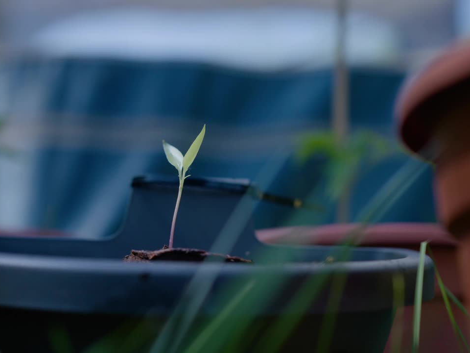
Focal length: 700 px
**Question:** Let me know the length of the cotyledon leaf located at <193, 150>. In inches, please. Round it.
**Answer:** about 1 inch

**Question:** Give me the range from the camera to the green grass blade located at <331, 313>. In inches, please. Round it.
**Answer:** about 11 inches

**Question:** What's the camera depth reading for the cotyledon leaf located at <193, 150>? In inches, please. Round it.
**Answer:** about 14 inches

